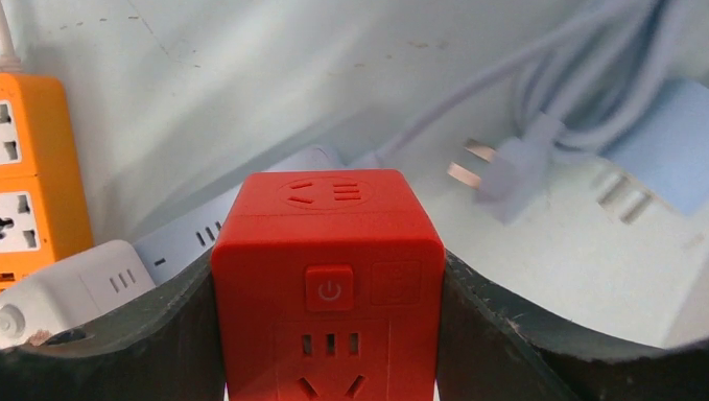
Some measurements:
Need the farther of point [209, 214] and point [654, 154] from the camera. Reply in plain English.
Point [209, 214].
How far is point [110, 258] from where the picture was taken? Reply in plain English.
8.4 inches, roughly.
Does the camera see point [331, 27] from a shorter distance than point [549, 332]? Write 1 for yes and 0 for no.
0
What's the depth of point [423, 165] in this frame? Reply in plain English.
I'd estimate 9.0 inches.
